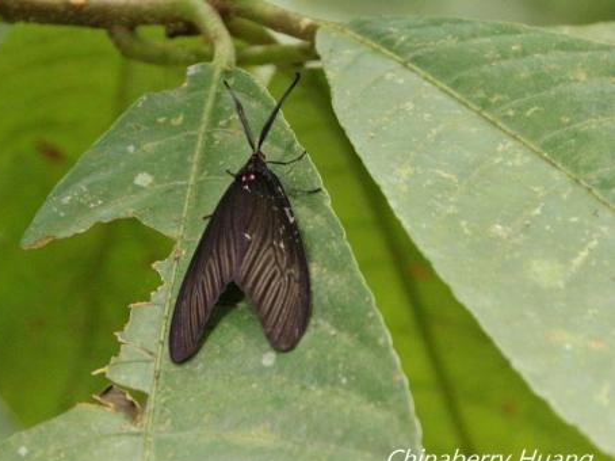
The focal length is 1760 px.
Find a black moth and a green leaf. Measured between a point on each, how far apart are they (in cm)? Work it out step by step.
Black moth: pixel (248, 256), depth ≈ 21.9 cm
Green leaf: pixel (14, 183), depth ≈ 29.6 cm
Offset across the image ≈ 4.2 cm
Depth offset = 29.6 − 21.9 = 7.7 cm
Total distance = √(offset across the image² + depth offset²) = √(4.2² + 7.7²) = 8.8 cm
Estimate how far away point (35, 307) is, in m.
0.296
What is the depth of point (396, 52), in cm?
22.8
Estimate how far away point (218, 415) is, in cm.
19.7
